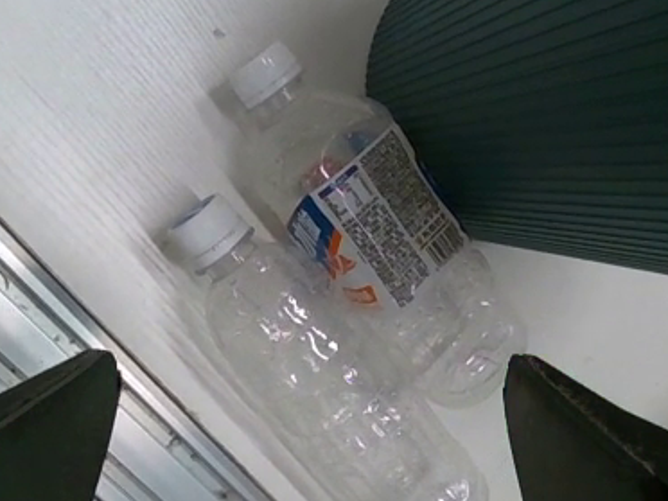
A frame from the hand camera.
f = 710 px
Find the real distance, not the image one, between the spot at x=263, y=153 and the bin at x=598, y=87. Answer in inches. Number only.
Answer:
6.2
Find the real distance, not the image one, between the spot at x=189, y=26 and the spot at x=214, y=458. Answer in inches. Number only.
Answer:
8.4
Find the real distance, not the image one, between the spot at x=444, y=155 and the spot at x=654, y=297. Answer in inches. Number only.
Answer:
9.6
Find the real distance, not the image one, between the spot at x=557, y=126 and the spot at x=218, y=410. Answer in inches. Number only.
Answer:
8.4
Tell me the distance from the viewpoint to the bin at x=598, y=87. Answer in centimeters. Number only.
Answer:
21.7
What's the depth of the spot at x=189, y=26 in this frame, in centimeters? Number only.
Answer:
33.9
